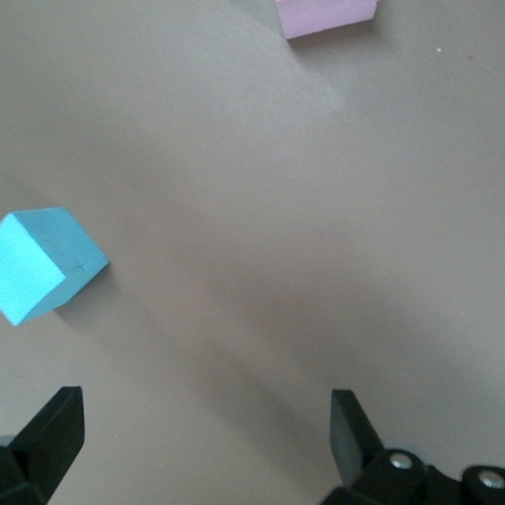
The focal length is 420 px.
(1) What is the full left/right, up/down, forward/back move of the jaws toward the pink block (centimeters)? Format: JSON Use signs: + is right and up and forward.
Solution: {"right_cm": 6.3, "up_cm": 19.4, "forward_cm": 11.0}
